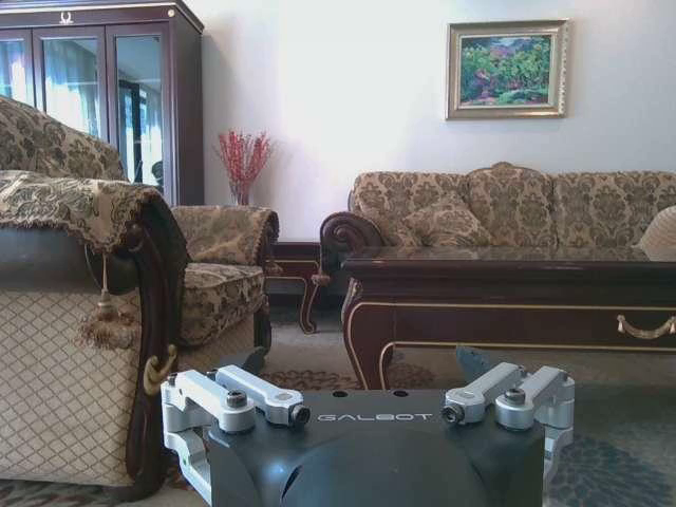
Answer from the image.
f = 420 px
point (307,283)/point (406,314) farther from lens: Point (307,283)
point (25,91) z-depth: 2.74 metres
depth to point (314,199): 2.99 metres
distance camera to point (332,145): 2.95 metres
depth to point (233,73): 2.98 metres
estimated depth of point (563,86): 2.74 metres
